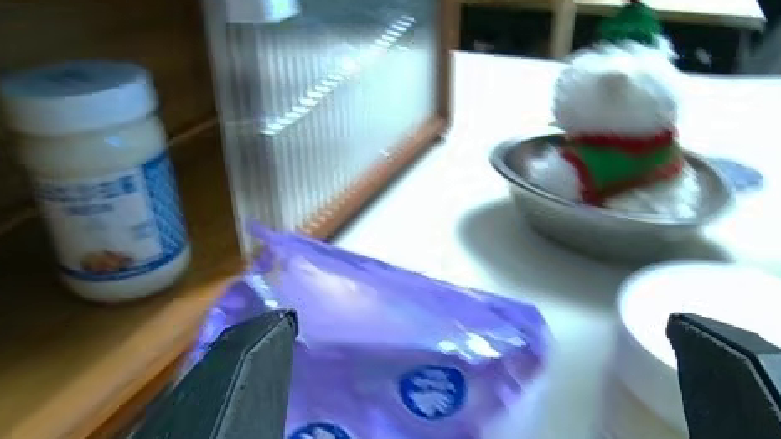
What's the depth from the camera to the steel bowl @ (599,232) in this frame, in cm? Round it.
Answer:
40 centimeters from the camera.
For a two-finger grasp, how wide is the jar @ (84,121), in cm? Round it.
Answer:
About 6 centimeters, judging by the image.
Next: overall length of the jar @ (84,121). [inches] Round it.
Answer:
5 inches, roughly.
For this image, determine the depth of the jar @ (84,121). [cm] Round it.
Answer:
Depth: 28 centimeters.
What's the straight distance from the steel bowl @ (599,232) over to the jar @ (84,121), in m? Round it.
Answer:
My estimate is 0.28 meters.
